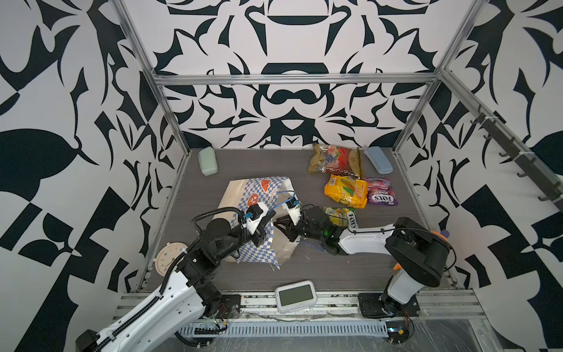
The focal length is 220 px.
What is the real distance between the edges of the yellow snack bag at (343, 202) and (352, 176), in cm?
13.6
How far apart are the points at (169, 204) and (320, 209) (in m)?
0.772
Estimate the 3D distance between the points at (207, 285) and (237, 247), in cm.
19.9
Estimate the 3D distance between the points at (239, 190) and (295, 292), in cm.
41.1
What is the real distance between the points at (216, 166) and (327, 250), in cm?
69.7
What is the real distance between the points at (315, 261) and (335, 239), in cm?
24.1
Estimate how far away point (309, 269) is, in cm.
84.7
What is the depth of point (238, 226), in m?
0.614
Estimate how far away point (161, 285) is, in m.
0.498
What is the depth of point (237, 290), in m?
0.790
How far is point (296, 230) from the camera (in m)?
0.757
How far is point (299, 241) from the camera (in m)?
0.817
